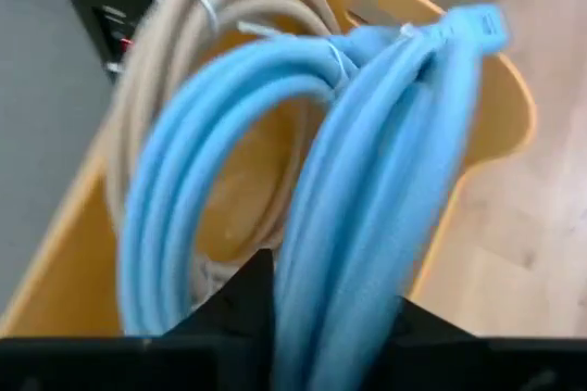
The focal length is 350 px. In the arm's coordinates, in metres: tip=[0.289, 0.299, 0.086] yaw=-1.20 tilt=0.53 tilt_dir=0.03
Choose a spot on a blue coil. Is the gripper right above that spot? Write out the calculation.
Blue coil: pixel (338, 273)
Where the gripper would land: (291, 260)
Gap right in the image ≈ -0.002 m
Gap up in the image ≈ -0.002 m
Image right, in the arm's axes = (cos(yaw), sin(yaw)) = (cos(-1.20), sin(-1.20)) = (0.362, -0.932)
Image up, in the arm's axes = (-sin(yaw), cos(yaw)) = (0.932, 0.362)
Move = gap right × image right + gap up × image up = -0.002 × (0.362, -0.932) + (-0.002) × (0.932, 0.362) = (-0.003, 0.001) m
Target = tip + move = (0.289, 0.299) + (-0.003, 0.001) = (0.286, 0.300) m
Length of the move = √((-0.003)² + 0.001²) = 0.003 m
Lined up (within 0.02 m)? 0.003 < 0.02, so yes
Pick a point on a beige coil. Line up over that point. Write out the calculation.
Beige coil: pixel (153, 99)
Where the gripper would land: (291, 260)
Gap right in the image ≈ -0.042 m
Gap up in the image ≈ 0.045 m
Image right, in the arm's axes = (cos(yaw), sin(yaw)) = (cos(-1.20), sin(-1.20)) = (0.362, -0.932)
Image up, in the arm's axes = (-sin(yaw), cos(yaw)) = (0.932, 0.362)
Move = gap right × image right + gap up × image up = -0.042 × (0.362, -0.932) + 0.045 × (0.932, 0.362) = (0.027, 0.055) m
Target = tip + move = (0.289, 0.299) + (0.027, 0.055) = (0.316, 0.354) m
Length of the move = √(0.027² + 0.055²) = 0.061 m
Lined up already (within 0.02 m)? 0.061 ≥ 0.02, so no
